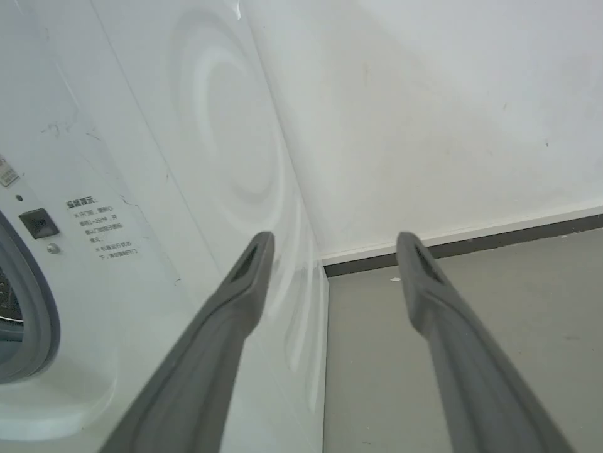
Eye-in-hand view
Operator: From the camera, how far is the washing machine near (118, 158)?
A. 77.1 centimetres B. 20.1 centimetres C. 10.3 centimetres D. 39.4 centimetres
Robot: B.
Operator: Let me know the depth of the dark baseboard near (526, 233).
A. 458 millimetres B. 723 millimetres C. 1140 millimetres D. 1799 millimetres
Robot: B.
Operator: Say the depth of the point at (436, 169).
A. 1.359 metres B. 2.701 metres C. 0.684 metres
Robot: C.
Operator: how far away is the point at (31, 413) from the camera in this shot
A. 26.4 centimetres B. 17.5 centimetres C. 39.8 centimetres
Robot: C.
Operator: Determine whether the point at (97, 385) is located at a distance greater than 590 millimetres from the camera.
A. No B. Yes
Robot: A.
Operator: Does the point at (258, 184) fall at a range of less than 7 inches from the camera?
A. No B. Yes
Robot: A.
